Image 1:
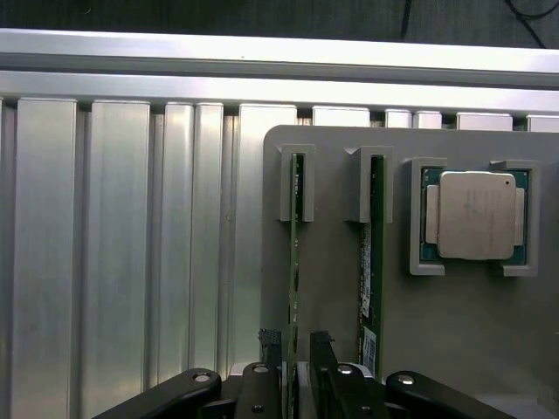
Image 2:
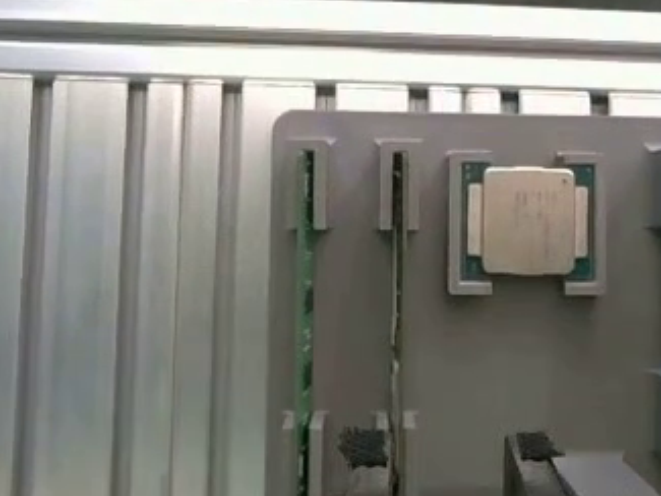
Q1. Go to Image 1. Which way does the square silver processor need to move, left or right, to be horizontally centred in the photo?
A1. left

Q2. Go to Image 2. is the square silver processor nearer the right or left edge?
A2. right

